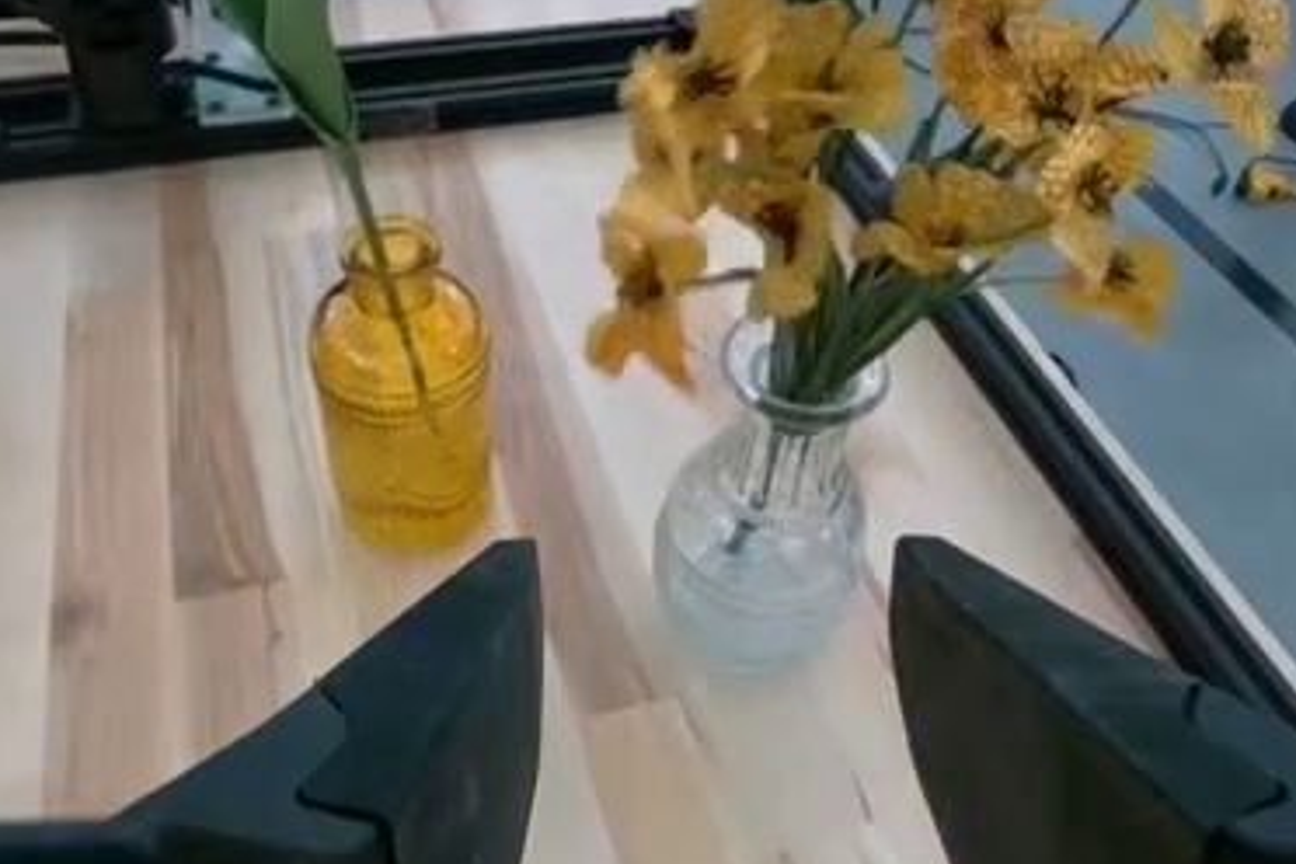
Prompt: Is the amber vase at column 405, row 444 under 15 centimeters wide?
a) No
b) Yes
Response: b)

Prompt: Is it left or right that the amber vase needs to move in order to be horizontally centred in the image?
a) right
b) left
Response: a)

